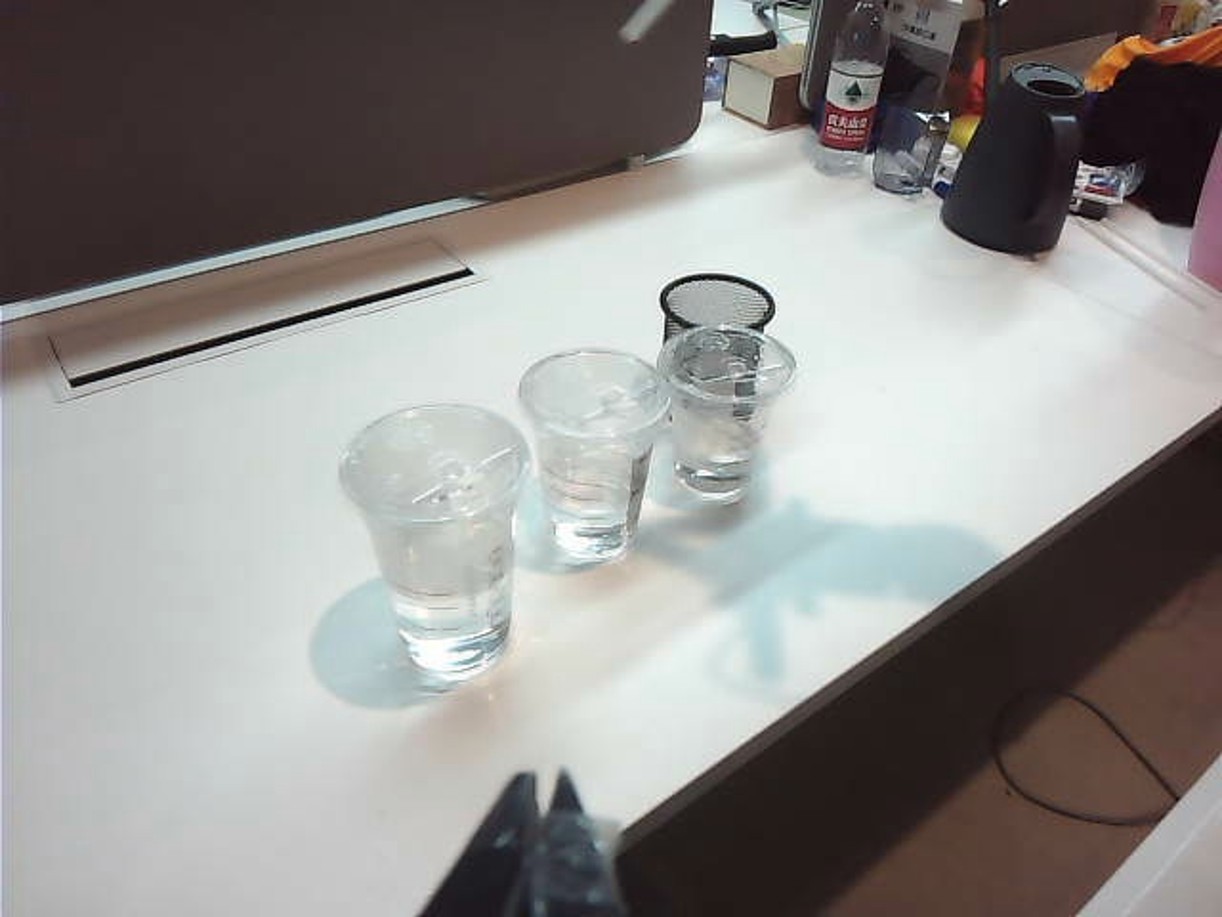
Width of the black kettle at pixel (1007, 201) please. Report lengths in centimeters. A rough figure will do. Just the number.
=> 11
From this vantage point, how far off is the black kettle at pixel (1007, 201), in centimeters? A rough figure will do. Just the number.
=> 97
